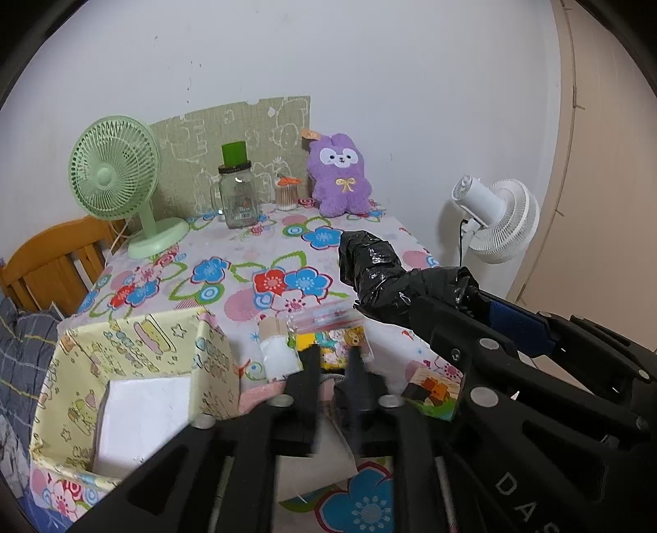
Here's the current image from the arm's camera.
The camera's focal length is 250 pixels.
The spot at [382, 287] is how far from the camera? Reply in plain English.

Roughly 5.1 in.

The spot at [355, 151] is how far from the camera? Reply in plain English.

Roughly 21.7 in.

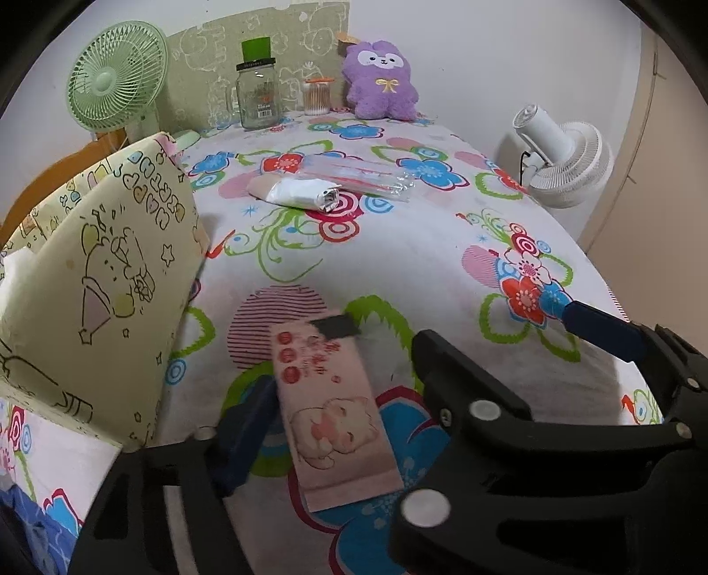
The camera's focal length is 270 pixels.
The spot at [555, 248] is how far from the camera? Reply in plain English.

Roughly 7.6 in.

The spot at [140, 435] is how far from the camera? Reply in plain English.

Roughly 3.3 in.

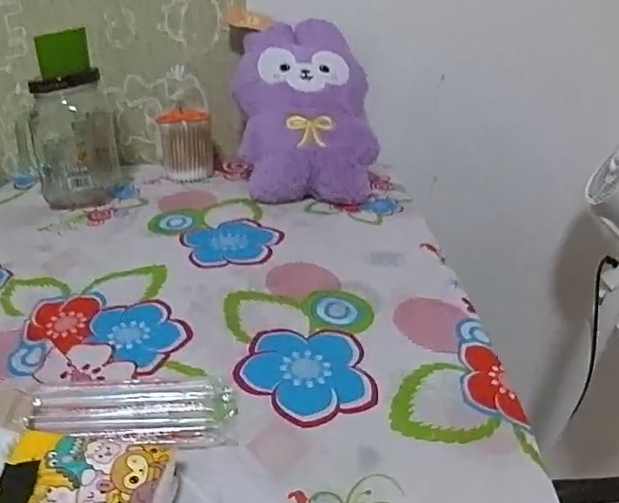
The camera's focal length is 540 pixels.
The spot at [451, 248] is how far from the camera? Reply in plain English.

Roughly 28.8 in.

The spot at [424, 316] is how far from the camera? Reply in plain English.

Roughly 14.1 in.

